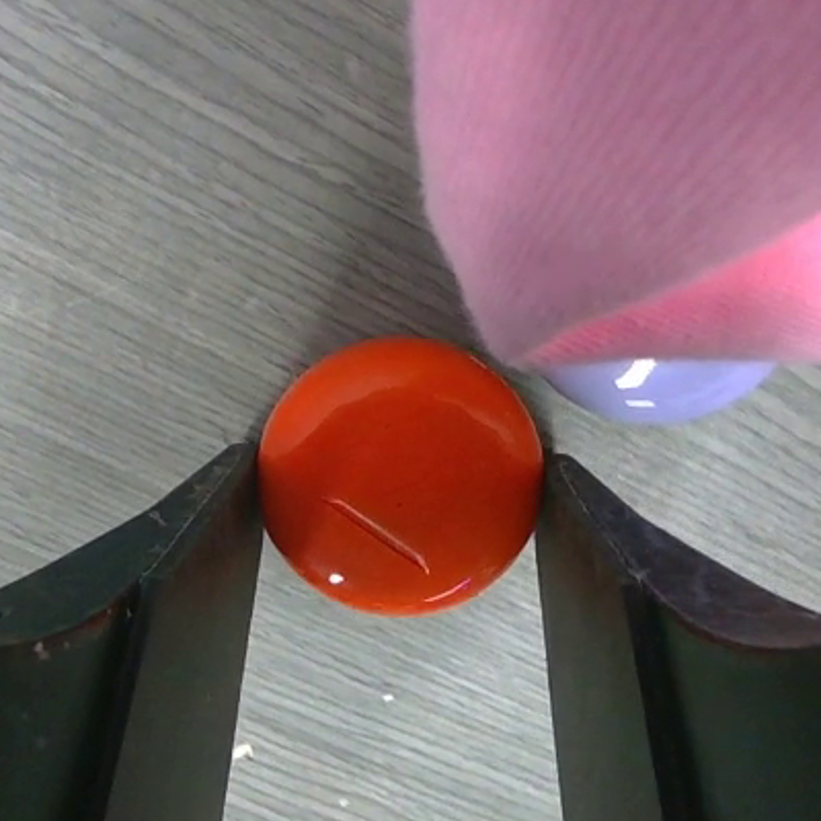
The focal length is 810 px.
The round orange-red charging case at (401, 475) has a width of 4.7 cm.
A string stretched from the lilac case at (657, 386) to the round orange-red charging case at (401, 475) would measure 4.3 cm.
